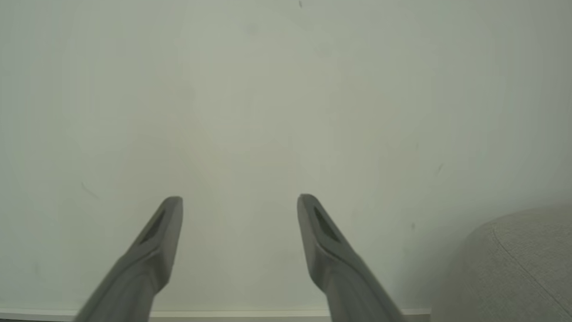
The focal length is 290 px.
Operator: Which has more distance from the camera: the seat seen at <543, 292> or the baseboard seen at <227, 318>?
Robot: The baseboard.
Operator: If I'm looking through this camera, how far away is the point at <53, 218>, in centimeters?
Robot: 48.1 centimeters.
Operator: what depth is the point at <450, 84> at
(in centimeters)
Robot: 39.4 centimeters.
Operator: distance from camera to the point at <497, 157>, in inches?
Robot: 16.4 inches.
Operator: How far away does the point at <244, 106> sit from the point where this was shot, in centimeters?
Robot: 41.1 centimeters.
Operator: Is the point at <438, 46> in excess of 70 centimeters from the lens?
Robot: Nope.
